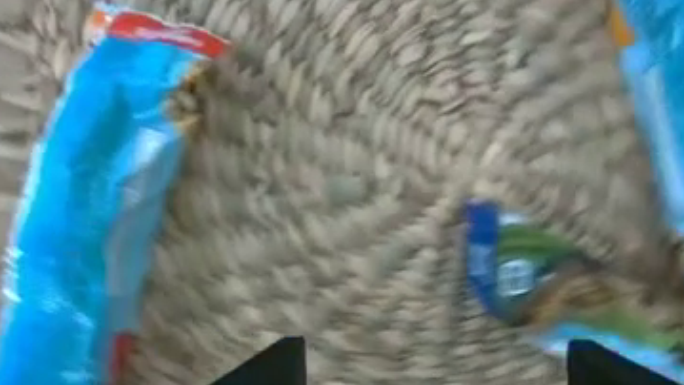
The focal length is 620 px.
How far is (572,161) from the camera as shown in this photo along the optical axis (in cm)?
18.9

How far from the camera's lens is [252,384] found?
0.274ft

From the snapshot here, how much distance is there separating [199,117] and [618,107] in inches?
4.96

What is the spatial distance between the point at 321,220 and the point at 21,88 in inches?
3.55

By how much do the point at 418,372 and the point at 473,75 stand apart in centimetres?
9.1

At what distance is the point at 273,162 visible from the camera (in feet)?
0.598

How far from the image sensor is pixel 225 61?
0.183 metres

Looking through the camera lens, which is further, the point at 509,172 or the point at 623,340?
the point at 509,172

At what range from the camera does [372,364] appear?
0.182m

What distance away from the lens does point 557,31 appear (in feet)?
0.624

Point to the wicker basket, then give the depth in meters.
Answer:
(336, 100), 0.184 meters

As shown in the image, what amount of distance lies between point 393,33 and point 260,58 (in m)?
0.039

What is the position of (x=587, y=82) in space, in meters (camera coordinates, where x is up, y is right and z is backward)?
(0.034, 0.076, -0.190)

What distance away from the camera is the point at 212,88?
18.2cm

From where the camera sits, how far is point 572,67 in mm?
190

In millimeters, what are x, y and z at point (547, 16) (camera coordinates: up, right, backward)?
(53, 63, -190)
